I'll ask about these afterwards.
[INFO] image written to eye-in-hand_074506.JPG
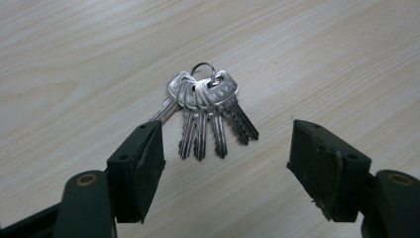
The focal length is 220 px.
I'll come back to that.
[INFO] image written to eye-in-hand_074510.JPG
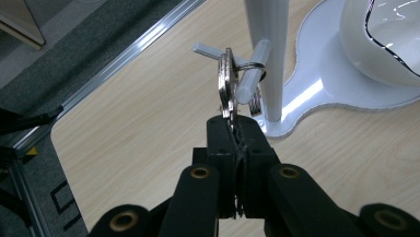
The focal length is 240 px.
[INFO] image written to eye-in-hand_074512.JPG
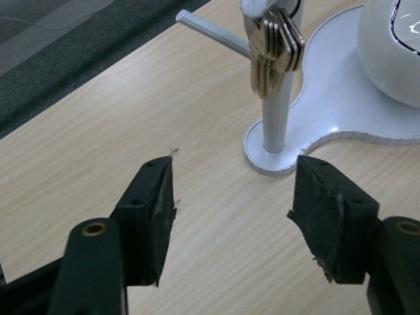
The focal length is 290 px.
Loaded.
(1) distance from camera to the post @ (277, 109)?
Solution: It's 20.7 centimetres away.
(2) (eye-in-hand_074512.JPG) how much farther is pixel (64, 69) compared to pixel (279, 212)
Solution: Roughly 100.8 centimetres farther from the camera.
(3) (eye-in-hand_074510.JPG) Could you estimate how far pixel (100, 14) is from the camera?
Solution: I'd say 135.5 centimetres.
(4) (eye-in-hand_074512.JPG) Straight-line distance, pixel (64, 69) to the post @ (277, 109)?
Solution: About 132.9 centimetres, straight-line.
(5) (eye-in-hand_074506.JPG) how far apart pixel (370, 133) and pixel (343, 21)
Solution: Somewhere around 9.4 centimetres.
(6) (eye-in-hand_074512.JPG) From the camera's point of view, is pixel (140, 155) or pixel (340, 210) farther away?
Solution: Pixel (140, 155), by depth.
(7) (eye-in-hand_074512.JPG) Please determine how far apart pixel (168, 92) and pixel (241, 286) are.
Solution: Somewhere around 22.8 centimetres.
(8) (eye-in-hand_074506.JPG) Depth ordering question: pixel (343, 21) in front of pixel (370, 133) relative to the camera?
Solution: no
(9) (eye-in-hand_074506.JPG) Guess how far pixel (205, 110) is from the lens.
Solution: About 14.7 centimetres from the camera.
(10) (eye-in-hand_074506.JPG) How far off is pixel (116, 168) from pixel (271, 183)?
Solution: They're about 10.0 centimetres apart.
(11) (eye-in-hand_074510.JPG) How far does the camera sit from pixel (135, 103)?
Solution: The camera is 37.3 centimetres from pixel (135, 103).
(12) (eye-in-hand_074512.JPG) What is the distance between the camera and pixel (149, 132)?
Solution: Roughly 32.8 centimetres from the viewpoint.
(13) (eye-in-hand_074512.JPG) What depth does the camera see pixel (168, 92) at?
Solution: About 34.5 centimetres from the camera.
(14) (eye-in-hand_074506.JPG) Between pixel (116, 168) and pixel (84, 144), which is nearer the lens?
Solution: Pixel (116, 168) is closer.
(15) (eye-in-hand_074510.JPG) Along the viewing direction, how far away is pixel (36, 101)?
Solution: 129.7 centimetres from the camera.
